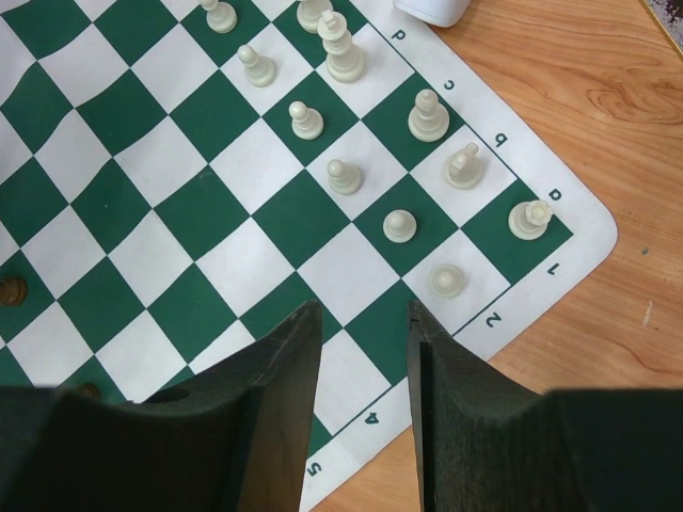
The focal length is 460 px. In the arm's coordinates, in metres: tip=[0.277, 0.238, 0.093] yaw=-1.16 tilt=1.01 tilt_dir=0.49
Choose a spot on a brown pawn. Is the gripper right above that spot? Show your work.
Brown pawn: at (3, 292)
Spot straight below the gripper: (387, 315)
Offset right in the image ≈ -0.199 m
Offset up in the image ≈ 0.011 m
Image right, in the arm's axes = (cos(yaw), sin(yaw)) = (cos(-1.16), sin(-1.16)) = (0.399, -0.917)
Image up, in the arm's axes = (-sin(yaw), cos(yaw)) = (0.917, 0.399)
Move = offset right · image right + offset up · image up = -0.199 · (0.399, -0.917) + 0.011 · (0.917, 0.399) = (-0.069, 0.187) m
New position = tip + move = (0.277, 0.238) + (-0.069, 0.187) = (0.208, 0.425) m
Distance to move = √((-0.069)² + 0.187²) = 0.199 m
Lined up (within 0.02 m)? 0.199 ≥ 0.02, so no
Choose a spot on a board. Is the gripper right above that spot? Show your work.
Board: at (129, 171)
Spot straight below the gripper: (387, 315)
Offset right in the image ≈ -0.138 m
Offset up in the image ≈ 0.076 m
Image right, in the arm's axes = (cos(yaw), sin(yaw)) = (cos(-1.16), sin(-1.16)) = (0.399, -0.917)
Image up, in the arm's axes = (-sin(yaw), cos(yaw)) = (0.917, 0.399)
Move = offset right · image right + offset up · image up = -0.138 · (0.399, -0.917) + 0.076 · (0.917, 0.399) = (0.015, 0.157) m
New position = tip + move = (0.277, 0.238) + (0.015, 0.157) = (0.292, 0.395) m
Distance to move = √(0.015² + 0.157²) = 0.158 m
Lined up (within 0.02 m)? 0.158 ≥ 0.02, so no
